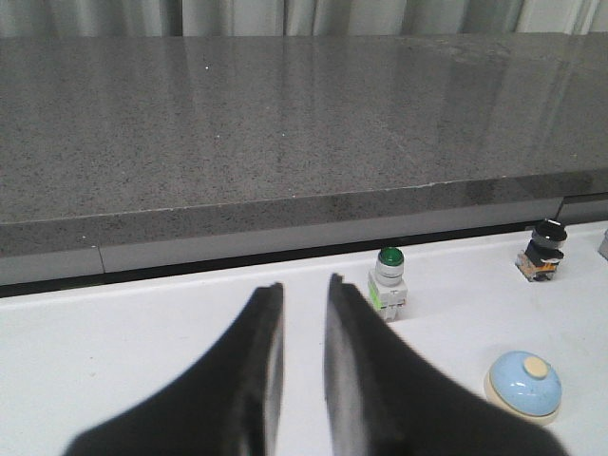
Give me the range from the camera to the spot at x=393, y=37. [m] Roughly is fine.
approx. 1.08 m
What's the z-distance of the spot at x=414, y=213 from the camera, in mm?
approx. 554 mm
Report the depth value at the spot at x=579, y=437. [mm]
approx. 396 mm
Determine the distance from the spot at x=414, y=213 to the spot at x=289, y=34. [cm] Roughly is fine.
approx. 66 cm
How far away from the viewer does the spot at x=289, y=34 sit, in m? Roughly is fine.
approx. 1.05 m
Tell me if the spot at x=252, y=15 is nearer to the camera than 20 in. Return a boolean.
false
